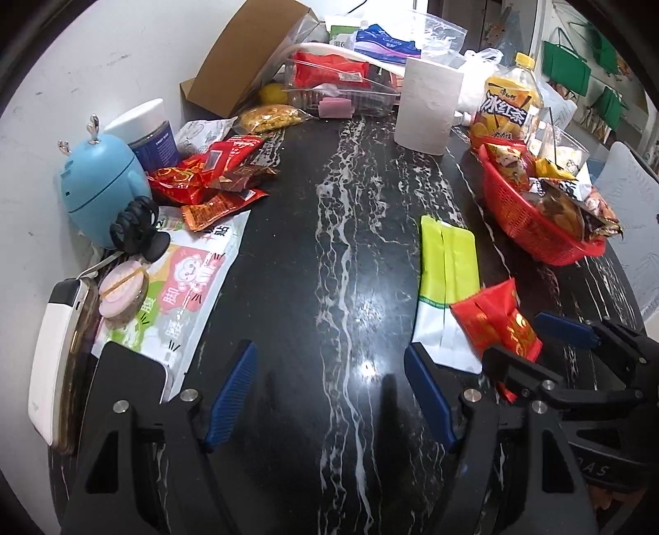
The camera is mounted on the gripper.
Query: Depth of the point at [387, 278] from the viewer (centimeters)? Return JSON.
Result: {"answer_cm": 17.6}
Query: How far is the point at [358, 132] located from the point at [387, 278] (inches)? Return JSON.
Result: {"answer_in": 10.1}
